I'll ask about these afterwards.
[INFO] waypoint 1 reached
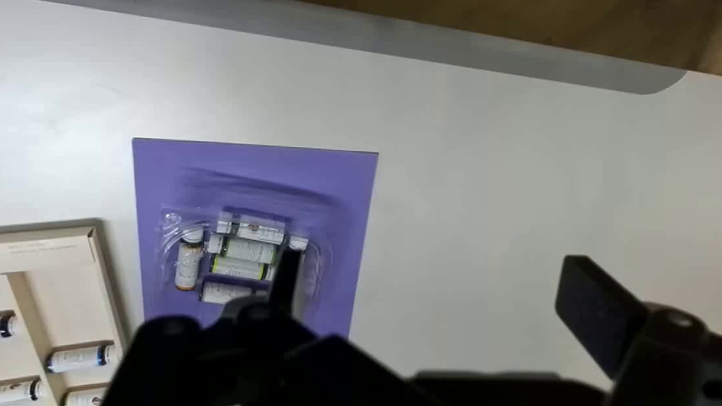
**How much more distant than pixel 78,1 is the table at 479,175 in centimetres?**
16.9 cm.

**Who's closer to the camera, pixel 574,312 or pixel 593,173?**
Pixel 574,312.

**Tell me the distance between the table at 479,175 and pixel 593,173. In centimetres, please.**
15.6 cm.

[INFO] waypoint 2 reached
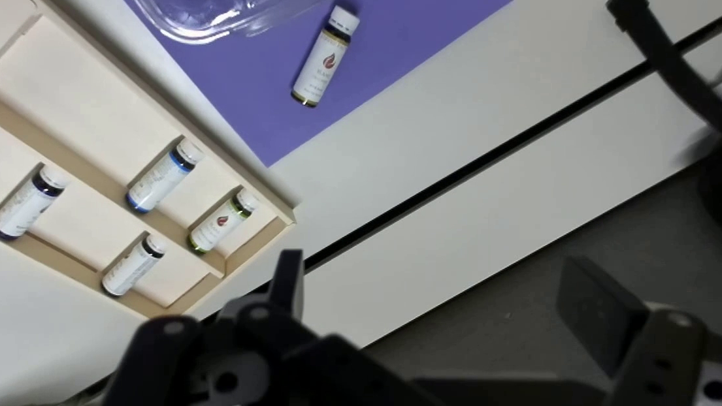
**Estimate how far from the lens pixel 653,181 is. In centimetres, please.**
58.9 cm.

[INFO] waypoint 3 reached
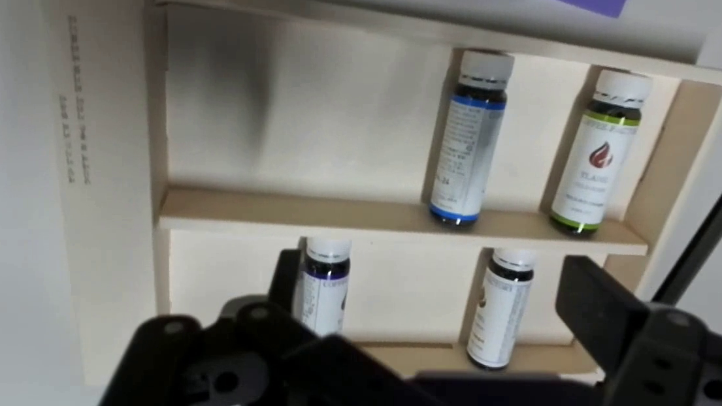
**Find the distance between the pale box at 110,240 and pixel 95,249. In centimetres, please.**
0.8 cm.

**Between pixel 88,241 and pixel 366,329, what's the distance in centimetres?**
14.7 cm.

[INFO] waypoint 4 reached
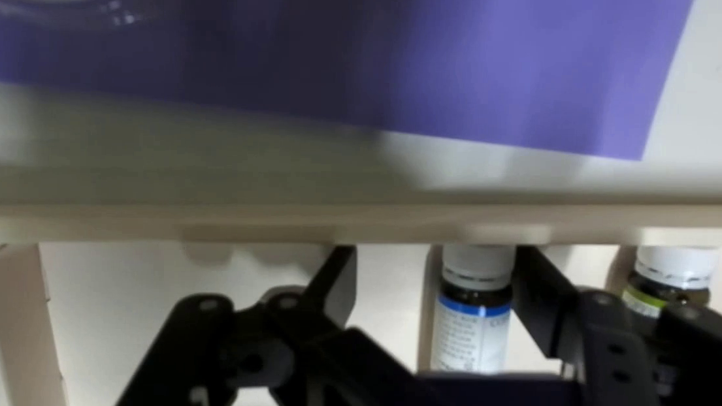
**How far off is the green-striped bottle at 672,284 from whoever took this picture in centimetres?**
15.3 cm.

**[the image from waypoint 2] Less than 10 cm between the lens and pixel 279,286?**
No.

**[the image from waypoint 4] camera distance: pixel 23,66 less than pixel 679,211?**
Yes.

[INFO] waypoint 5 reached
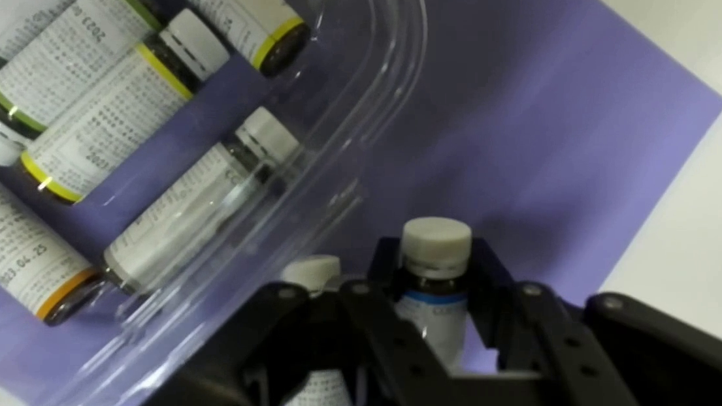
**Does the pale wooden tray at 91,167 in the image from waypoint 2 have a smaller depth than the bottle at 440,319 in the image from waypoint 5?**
No.

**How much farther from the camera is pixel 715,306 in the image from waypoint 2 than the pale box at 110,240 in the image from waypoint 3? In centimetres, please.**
33.5 cm.

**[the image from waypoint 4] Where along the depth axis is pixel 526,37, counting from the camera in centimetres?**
14.2 cm.

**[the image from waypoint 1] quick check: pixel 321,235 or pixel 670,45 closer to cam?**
Pixel 321,235.

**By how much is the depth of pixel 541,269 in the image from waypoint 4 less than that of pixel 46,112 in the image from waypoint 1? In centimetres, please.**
30.0 cm.

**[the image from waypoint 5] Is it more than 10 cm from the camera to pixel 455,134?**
Yes.

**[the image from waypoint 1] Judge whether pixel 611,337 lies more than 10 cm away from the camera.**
Yes.

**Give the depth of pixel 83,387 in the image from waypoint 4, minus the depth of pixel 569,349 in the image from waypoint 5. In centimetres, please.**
6.1 cm.

